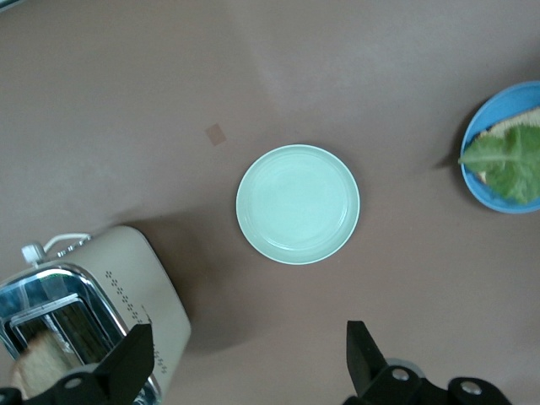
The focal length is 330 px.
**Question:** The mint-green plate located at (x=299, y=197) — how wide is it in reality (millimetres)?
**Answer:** Best guess: 199 mm.

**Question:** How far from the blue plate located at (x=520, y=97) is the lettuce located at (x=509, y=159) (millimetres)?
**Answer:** I'd say 100 mm.

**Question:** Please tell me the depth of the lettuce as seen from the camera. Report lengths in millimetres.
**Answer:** About 487 mm from the camera.

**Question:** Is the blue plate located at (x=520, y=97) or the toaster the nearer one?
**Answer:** The toaster is the nearer one.

